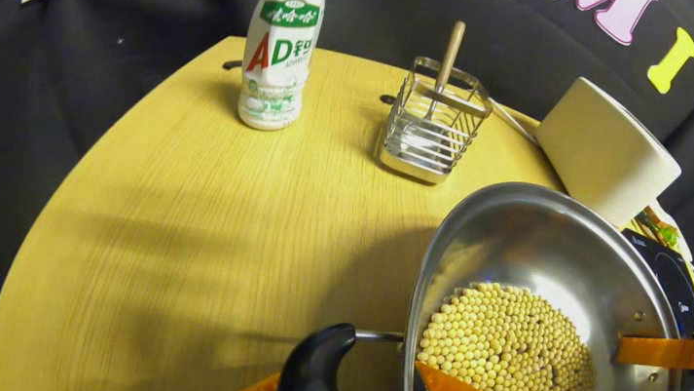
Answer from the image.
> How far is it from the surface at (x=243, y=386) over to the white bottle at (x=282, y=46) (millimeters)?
Roughly 277 mm in a straight line.
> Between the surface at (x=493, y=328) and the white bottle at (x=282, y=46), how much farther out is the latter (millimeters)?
43 mm, approximately.
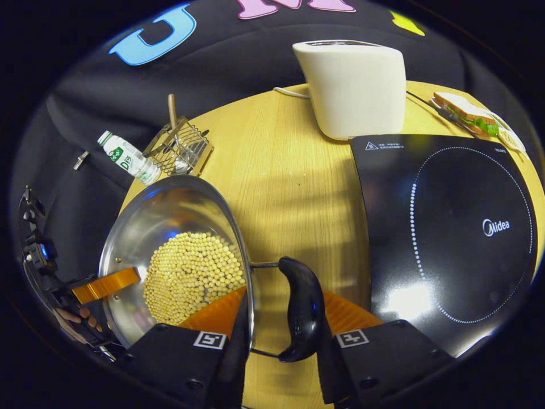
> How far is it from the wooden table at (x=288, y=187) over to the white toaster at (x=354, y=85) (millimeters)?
Roughly 167 mm in a straight line.
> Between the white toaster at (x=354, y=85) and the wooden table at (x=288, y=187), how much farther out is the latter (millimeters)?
89 mm, approximately.
